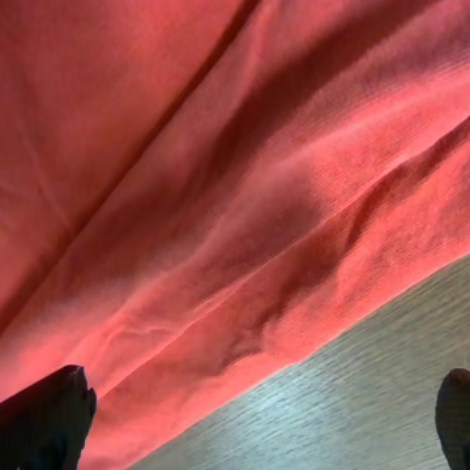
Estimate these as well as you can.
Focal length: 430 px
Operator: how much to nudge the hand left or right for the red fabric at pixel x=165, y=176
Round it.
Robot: left 3 cm
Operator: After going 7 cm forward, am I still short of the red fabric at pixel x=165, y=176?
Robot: nope
